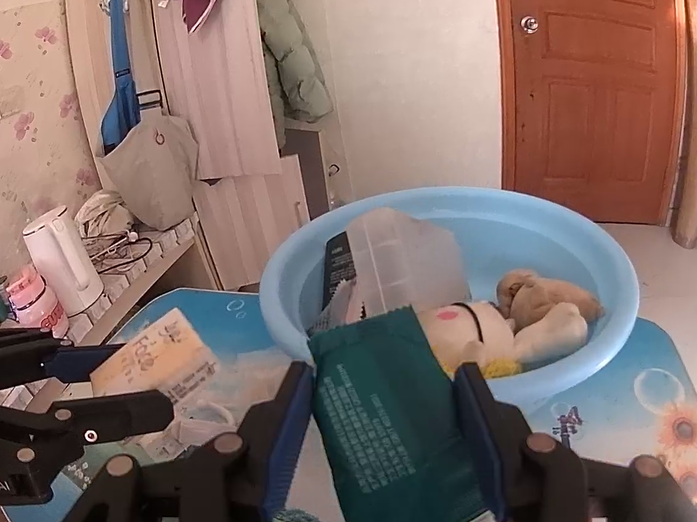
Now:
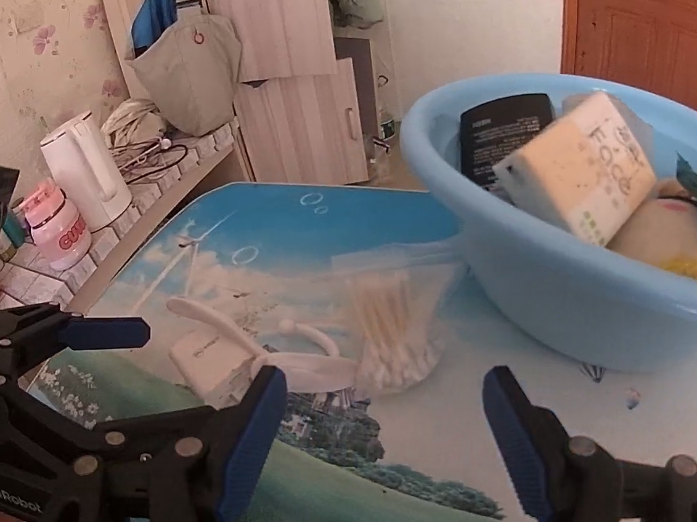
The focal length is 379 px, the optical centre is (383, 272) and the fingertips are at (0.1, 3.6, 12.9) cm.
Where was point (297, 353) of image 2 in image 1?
[204, 421]
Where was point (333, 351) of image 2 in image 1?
[230, 421]
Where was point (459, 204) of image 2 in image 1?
[279, 340]
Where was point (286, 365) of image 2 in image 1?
[191, 428]
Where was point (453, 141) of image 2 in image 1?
[317, 267]
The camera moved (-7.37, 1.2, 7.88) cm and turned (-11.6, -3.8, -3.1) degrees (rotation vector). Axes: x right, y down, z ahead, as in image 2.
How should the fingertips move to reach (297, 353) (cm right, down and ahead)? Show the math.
In image 1: (204, 421)
Lens distortion: too large to triangulate
Depth by eye ≈ 20.0 cm
Right of the camera ≈ -4.7 cm
Down from the camera ≈ 4.4 cm
Offset = (right, down, depth) - fingertips = (-4.7, 4.4, 20.0) - (0.1, 3.6, 12.9) = (-4.8, 0.8, 7.1) cm
Between the fingers? no
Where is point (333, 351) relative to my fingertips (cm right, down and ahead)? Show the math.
In image 1: (230, 421)
Lens distortion: too large to triangulate
Depth by eye ≈ 19.2 cm
Right of the camera = (x - centre x) · depth / focal length = (333 - 383) · 19.2 / 379 = -2.5 cm
Down from the camera = (y - centre y) · depth / focal length = (351 - 272) · 19.2 / 379 = 4.0 cm
Offset = (right, down, depth) - fingertips = (-2.5, 4.0, 19.2) - (0.1, 3.6, 12.9) = (-2.6, 0.4, 6.3) cm
Between the fingers? no
